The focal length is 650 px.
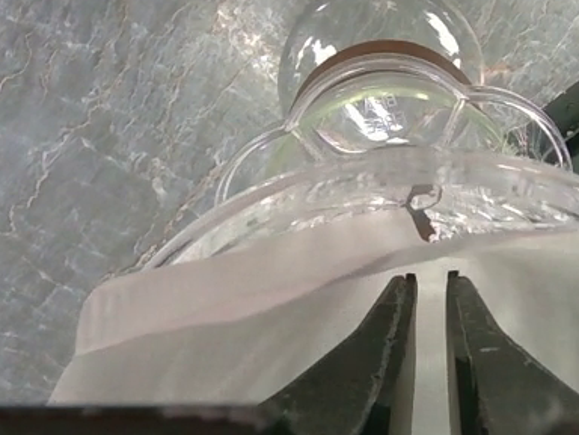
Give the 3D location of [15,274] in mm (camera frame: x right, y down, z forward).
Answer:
(-130, 28, 357)

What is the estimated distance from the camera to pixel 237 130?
0.309 metres

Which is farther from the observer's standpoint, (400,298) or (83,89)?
(83,89)

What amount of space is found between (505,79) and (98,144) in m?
0.187

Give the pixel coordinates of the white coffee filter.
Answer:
(240, 314)

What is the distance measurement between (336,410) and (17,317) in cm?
32.7

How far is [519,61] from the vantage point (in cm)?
27.8

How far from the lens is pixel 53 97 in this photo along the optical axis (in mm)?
312

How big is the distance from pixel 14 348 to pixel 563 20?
322mm

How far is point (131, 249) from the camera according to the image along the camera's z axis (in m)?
0.344

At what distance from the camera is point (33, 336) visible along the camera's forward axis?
1.231 feet

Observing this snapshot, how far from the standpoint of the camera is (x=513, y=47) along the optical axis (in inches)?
10.84

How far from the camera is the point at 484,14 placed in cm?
27.1

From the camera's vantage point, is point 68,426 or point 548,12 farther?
point 548,12

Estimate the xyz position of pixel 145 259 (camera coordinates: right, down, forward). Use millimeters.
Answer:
(-68, 20, 346)

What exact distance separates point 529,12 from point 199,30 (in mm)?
142

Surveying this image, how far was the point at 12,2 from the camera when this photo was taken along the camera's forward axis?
29.4 centimetres
